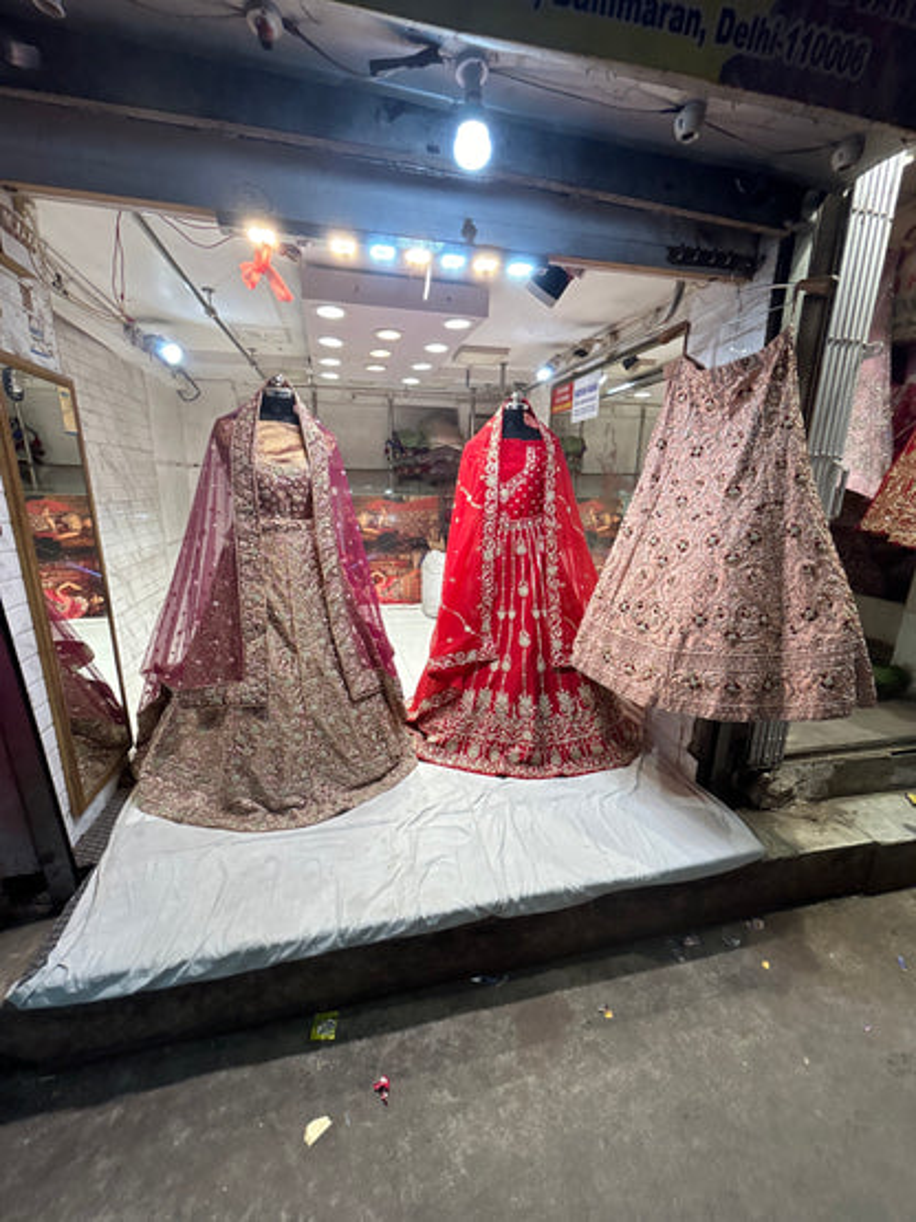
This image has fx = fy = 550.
Is the flared lehenga skirt at (727, 562) nearer the camera than point (322, 520), or is it the reverse?
A) the flared lehenga skirt at (727, 562)
B) point (322, 520)

A

From where this photo was taken, how far away is the garment on hanger at (269, 641)?
A) 4.2 feet
B) 2.9 feet
C) 8.6 feet
D) 6.0 feet

D

Could you estimate how far the mannequin in red lehenga at (518, 619) is from the camera?
A) 4.4 feet
B) 7.0 feet

B

Tell me how far into the scene point (357, 690) sits, measured from the camera.
A) 6.3 feet
B) 3.0 feet
C) 4.4 feet

A

What's the range from the camera to point (740, 740)?
A) 6.4 feet
B) 12.4 feet

A

If I'm looking through this camera, how far away is point (705, 965)?
A) 5.5 feet
B) 3.2 feet

A

